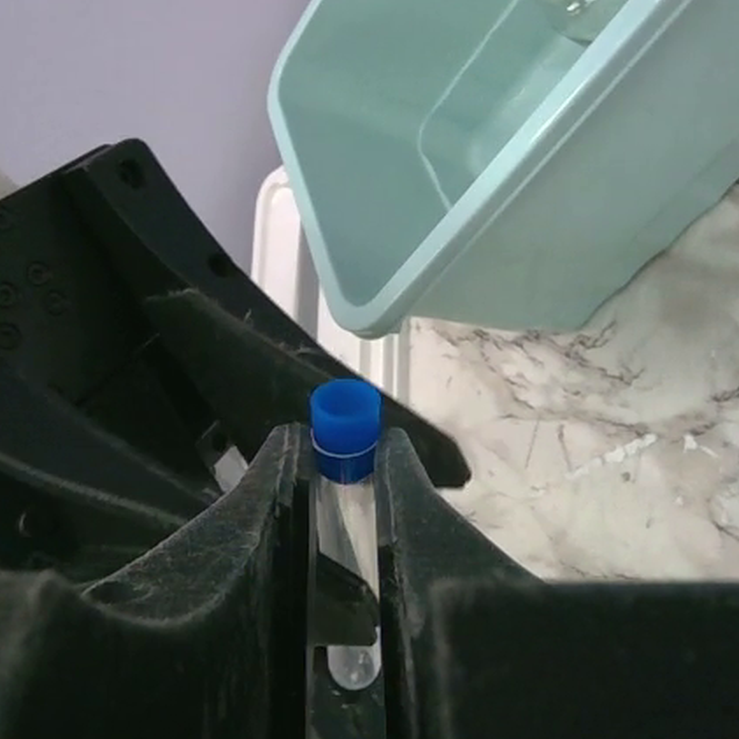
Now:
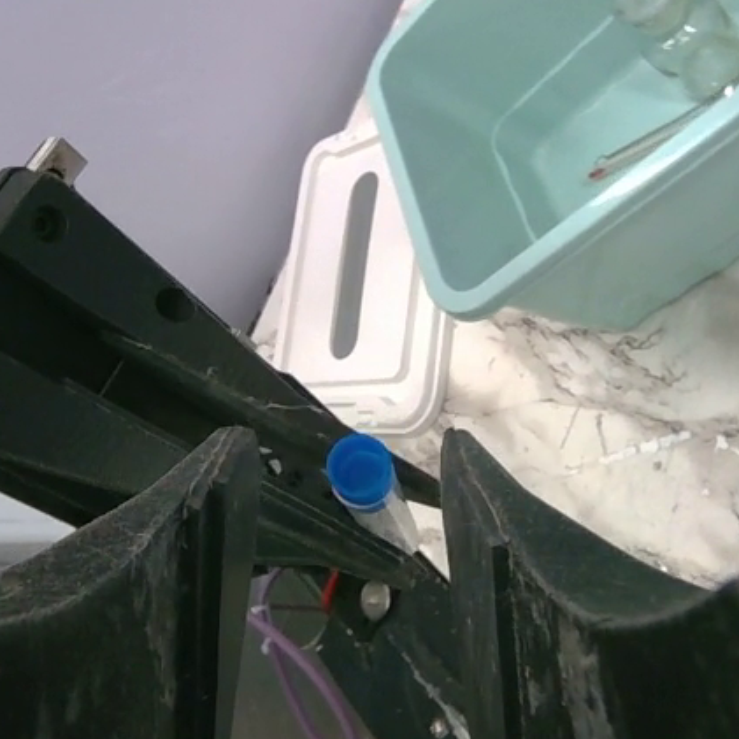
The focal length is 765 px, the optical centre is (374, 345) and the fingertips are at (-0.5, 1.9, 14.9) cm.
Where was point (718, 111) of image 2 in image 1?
[589, 59]
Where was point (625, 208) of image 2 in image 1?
[512, 184]
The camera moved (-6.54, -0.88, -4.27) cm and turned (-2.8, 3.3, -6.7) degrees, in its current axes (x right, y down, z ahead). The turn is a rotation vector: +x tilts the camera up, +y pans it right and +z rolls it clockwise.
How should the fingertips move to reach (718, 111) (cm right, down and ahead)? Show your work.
Same point in image 1: (589, 59)
Lens distortion: small
Without the rotation = (589, 59) rotated by (2.8, -3.3, 6.7) degrees = (580, 45)
Parallax in x = 580 − 718 = -138 px
Pixels from centre = 580 − 374 = 206 px
Depth = (focal length × move right − pixels from centre × move ahead) ÷ parallax = (765 × (-6.54) − 206 × (-4.27)) ÷ (-138) = (-5003.1 − (-879.62)) ÷ (-138) = -4123.48 ÷ (-138) = 29.9 cm
Right of the camera ≈ 13.6 cm
Down from the camera ≈ -9.2 cm
Offset = (right, down, depth) − fingertips = (13.6, -9.2, 29.9) − (-0.5, 1.9, 14.9) = (14.1, -11.1, 15.0) cm
Between the fingers? no
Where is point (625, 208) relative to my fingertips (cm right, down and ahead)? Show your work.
Same point in image 1: (512, 184)
Lens distortion: small
Without the rotation = (512, 184) rotated by (2.8, -3.3, 6.7) degrees = (488, 161)
Parallax in x = 488 − 625 = -137 px
Pixels from centre = 488 − 374 = 114 px
Depth = (focal length × move right − pixels from centre × move ahead) ÷ parallax = (765 × (-6.54) − 114 × (-4.27)) ÷ (-137) = (-5003.1 − (-486.78)) ÷ (-137) = -4516.32 ÷ (-137) = 33.0 cm
Right of the camera = (x − centre x) × depth ÷ focal length = (625 − 374) × 33.0 ÷ 765 = 10.8 cm
Down from the camera = (y − centre y) × depth ÷ focal length = (208 − 345) × 33.0 ÷ 765 = -5.9 cm
Offset = (right, down, depth) − fingertips = (10.8, -5.9, 33.0) − (-0.5, 1.9, 14.9) = (11.3, -7.8, 18.1) cm
Between the fingers? no
